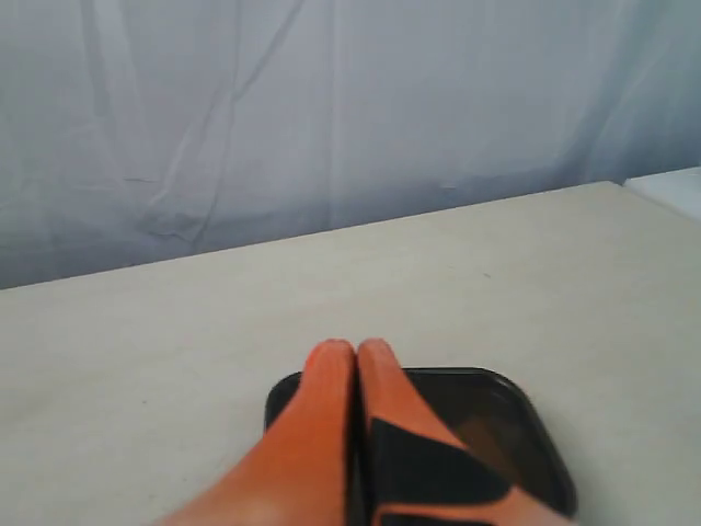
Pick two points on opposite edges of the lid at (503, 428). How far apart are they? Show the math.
Actual span ≈ 15.1 cm
Edge pixels: (448, 368), (575, 507)
Span in pixels = √((575 - 448)² + (507 - 368)²) = 188 px
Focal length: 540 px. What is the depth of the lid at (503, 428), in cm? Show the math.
Distance from the camera = focal length · actual span / span in pixels = 540 · 15.1 / 188 = 43.4 cm
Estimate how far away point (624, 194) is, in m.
1.006
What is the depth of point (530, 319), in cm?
66.4
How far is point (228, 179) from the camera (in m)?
0.755
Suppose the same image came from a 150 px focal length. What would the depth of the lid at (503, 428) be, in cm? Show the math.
Distance from the camera = focal length · actual span / span in pixels = 150 · 15.1 / 188 = 12.0 cm
